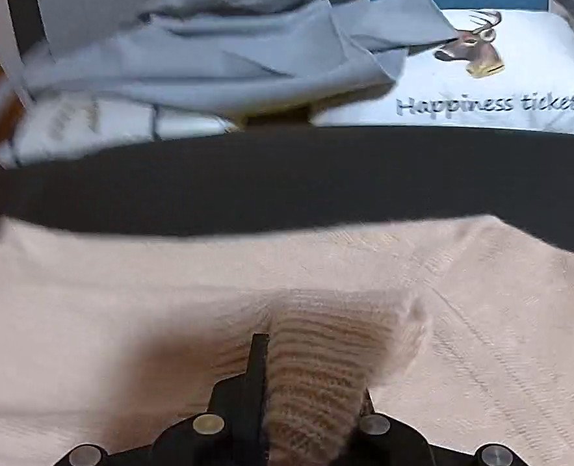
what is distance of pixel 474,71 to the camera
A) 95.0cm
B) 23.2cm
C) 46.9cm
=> C
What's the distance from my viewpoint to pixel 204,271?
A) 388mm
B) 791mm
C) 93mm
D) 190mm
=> D
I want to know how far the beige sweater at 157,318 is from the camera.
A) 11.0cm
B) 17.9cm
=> B
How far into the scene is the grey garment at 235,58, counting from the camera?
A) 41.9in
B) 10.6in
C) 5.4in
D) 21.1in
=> D
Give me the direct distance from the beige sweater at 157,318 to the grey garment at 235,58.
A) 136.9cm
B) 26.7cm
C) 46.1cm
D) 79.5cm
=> C
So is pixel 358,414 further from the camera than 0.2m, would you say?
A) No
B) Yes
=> A
